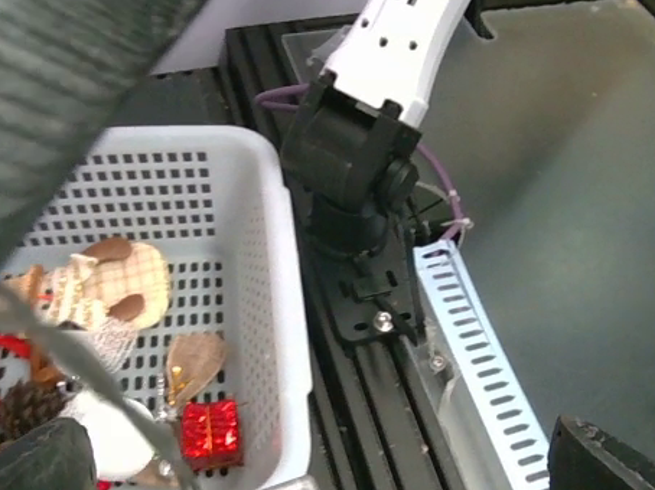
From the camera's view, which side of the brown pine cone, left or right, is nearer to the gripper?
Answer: right
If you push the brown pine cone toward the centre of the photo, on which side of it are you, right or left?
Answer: left
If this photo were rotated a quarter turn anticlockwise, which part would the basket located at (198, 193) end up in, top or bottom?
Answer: bottom
